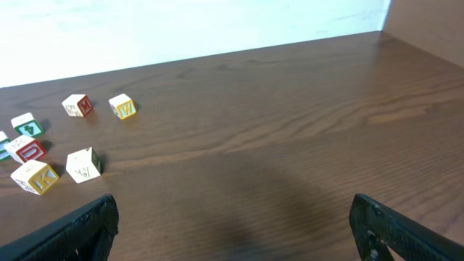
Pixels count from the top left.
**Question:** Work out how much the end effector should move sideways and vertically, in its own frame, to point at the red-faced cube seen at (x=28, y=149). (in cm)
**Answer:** left: 29.3 cm / down: 9.5 cm

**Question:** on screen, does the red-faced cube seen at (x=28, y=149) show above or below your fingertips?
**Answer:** above

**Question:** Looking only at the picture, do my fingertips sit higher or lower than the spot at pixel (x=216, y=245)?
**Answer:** higher

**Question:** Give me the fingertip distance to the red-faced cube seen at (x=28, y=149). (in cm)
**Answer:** 37.9 cm

